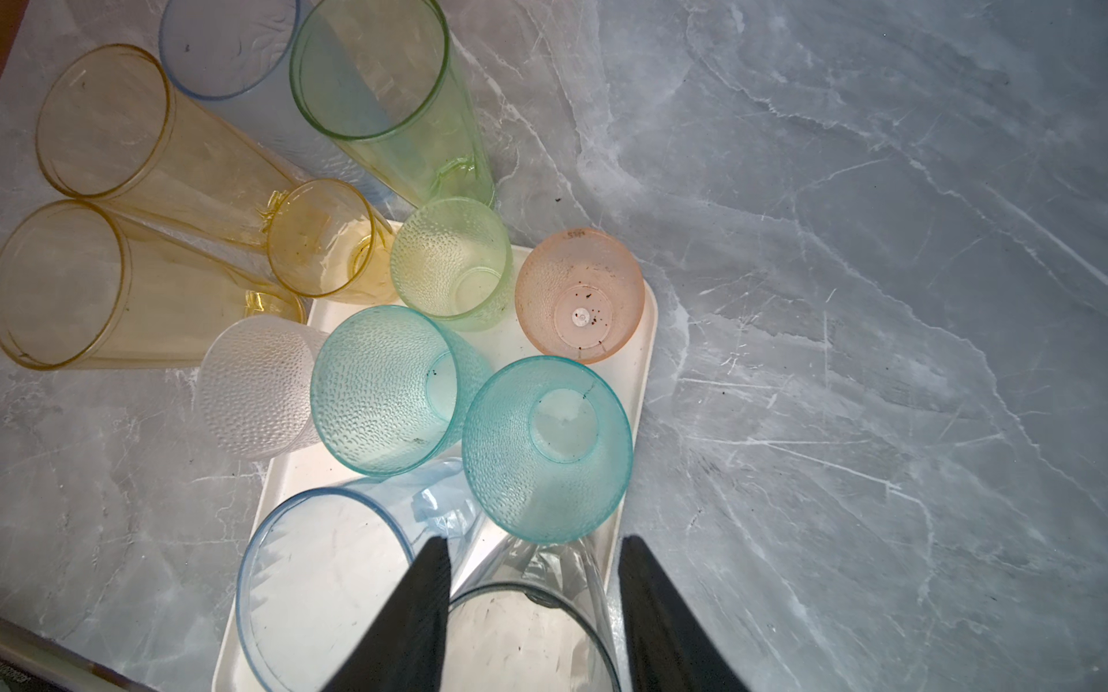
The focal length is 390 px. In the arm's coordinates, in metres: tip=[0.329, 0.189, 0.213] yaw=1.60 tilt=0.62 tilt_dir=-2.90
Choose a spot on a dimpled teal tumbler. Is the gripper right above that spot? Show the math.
Dimpled teal tumbler: at (548, 452)
Spot straight below the gripper: (564, 481)
Gap right in the image ≈ -0.008 m
Gap up in the image ≈ 0.012 m
Image right, in the arm's axes = (cos(yaw), sin(yaw)) = (cos(1.60), sin(1.60)) = (-0.029, 1.000)
Image up, in the arm's axes = (-sin(yaw), cos(yaw)) = (-1.000, -0.029)
Move = gap right × image right + gap up × image up = -0.008 × (-0.029, 1.000) + 0.012 × (-1.000, -0.029) = (-0.012, -0.008) m
Target = tip + move = (0.329, 0.189) + (-0.012, -0.008) = (0.317, 0.181) m
Distance to move = √((-0.012)² + (-0.008)²) = 0.014 m
Lined up (within 0.02 m)? 0.014 < 0.02, so yes
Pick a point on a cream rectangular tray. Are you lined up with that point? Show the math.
Cream rectangular tray: at (306, 469)
Spot straight below the gripper: (564, 481)
Gap right in the image ≈ -0.218 m
Gap up in the image ≈ -0.019 m (measured parallel to the ground, though from here the point appears above the landing spot)
Image right, in the arm's axes = (cos(yaw), sin(yaw)) = (cos(1.60), sin(1.60)) = (-0.029, 1.000)
Image up, in the arm's axes = (-sin(yaw), cos(yaw)) = (-1.000, -0.029)
Move = gap right × image right + gap up × image up = -0.218 × (-0.029, 1.000) + (-0.019) × (-1.000, -0.029) = (0.025, -0.217) m
Target = tip + move = (0.329, 0.189) + (0.025, -0.217) = (0.354, -0.028) m
Distance to move = √(0.025² + (-0.217)²) = 0.218 m
Lined up (within 0.02 m)? 0.218 ≥ 0.02, so no
